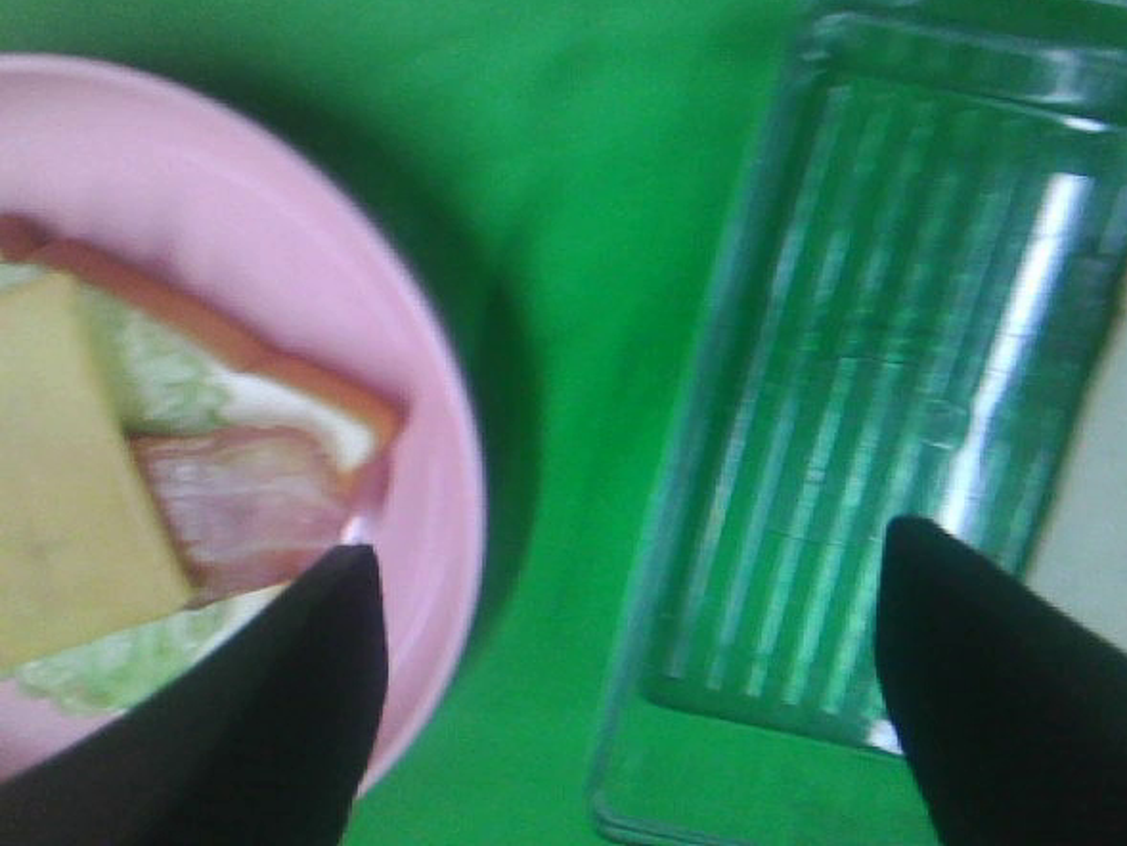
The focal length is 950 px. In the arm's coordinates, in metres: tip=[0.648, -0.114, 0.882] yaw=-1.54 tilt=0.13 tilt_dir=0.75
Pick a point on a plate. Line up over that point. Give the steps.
Plate: pixel (134, 165)
Going straight down, the gripper lands at: (646, 342)
Error right in the image ≈ -0.129 m
Error up in the image ≈ 0.042 m
Image right, in the arm's axes = (cos(yaw), sin(yaw)) = (cos(-1.54), sin(-1.54)) = (0.031, -1.000)
Image up, in the arm's axes = (-sin(yaw), cos(yaw)) = (1.000, 0.031)
Move = error right × image right + error up × image up = -0.129 × (0.031, -1.000) + 0.042 × (1.000, 0.031) = (0.038, 0.130) m
Goal = tip + move = (0.648, -0.114) + (0.038, 0.130) = (0.686, 0.016) m
Distance to move = √(0.038² + 0.130²) = 0.135 m
Already lined up (within 0.02 m)? 0.135 ≥ 0.02, so no
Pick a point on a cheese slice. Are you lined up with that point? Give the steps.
Cheese slice: pixel (90, 569)
Going straight down, the gripper lands at: (646, 342)
Error right in the image ≈ -0.135 m
Error up in the image ≈ -0.054 m
Image right, in the arm's axes = (cos(yaw), sin(yaw)) = (cos(-1.54), sin(-1.54)) = (0.031, -1.000)
Image up, in the arm's axes = (-sin(yaw), cos(yaw)) = (1.000, 0.031)
Move = error right × image right + error up × image up = -0.135 × (0.031, -1.000) + (-0.054) × (1.000, 0.031) = (-0.058, 0.133) m
Goal = tip + move = (0.648, -0.114) + (-0.058, 0.133) = (0.590, 0.019) m
Distance to move = √((-0.058)² + 0.133²) = 0.145 m
Lined up (within 0.02 m)? 0.145 ≥ 0.02, so no
